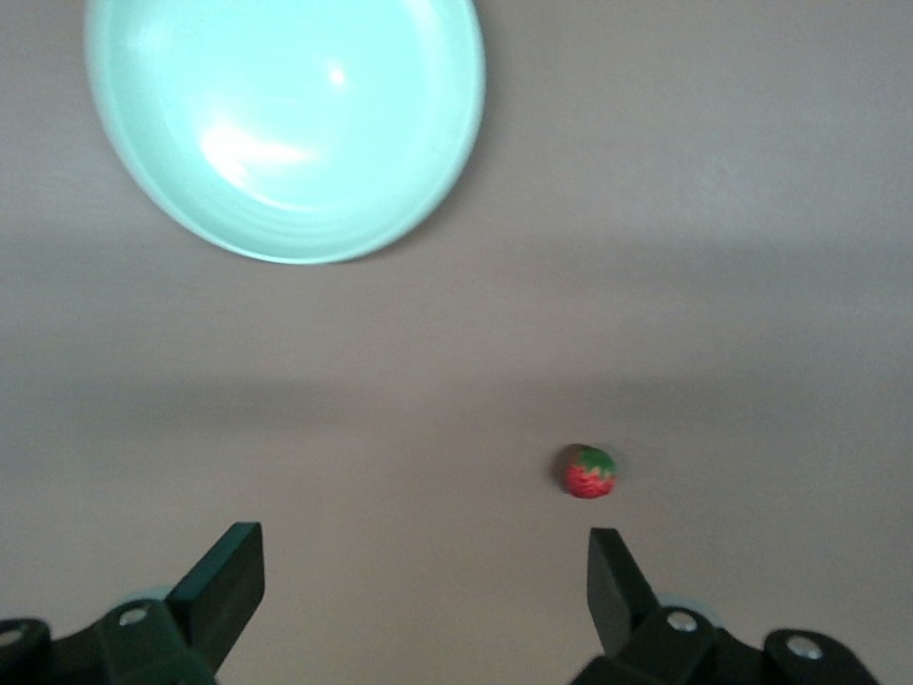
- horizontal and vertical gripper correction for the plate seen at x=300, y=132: left 8 cm; up 17 cm
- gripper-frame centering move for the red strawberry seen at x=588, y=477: right 9 cm; down 4 cm
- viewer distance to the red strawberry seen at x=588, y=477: 35 cm
